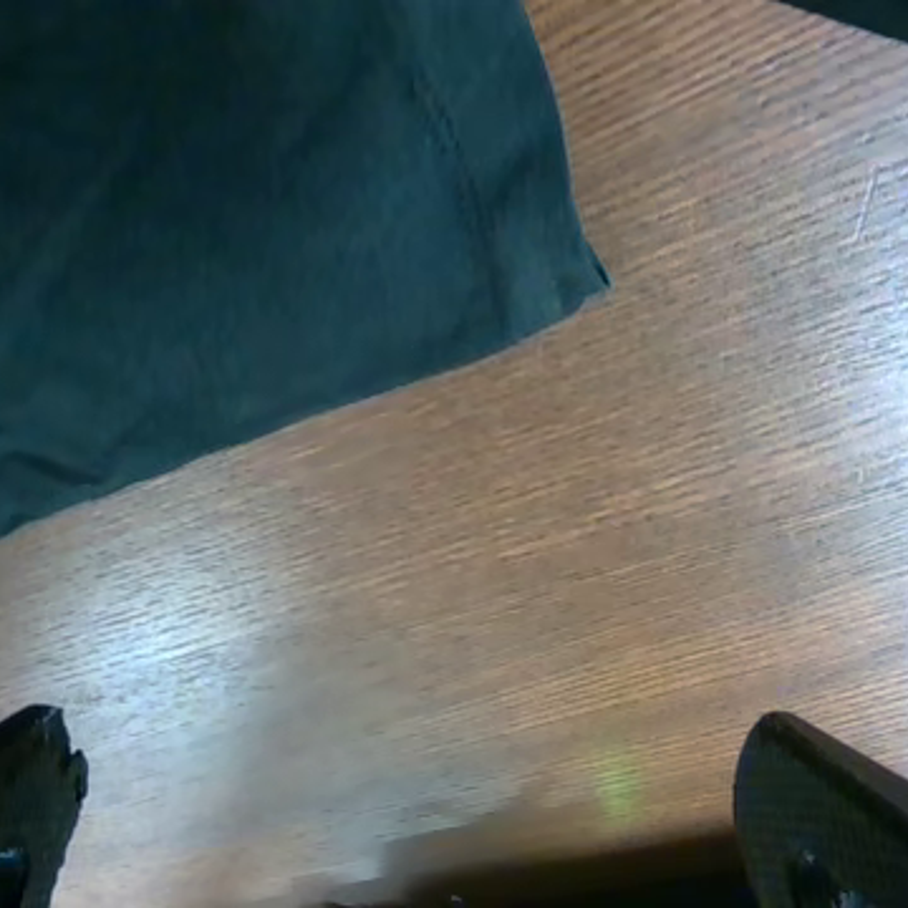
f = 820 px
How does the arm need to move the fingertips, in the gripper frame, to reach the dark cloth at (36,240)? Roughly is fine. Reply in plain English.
The arm brings its fingertips to the dark cloth at (36,240) by translating the gripper 9 centimetres left, 4 centimetres up and 12 centimetres forward.

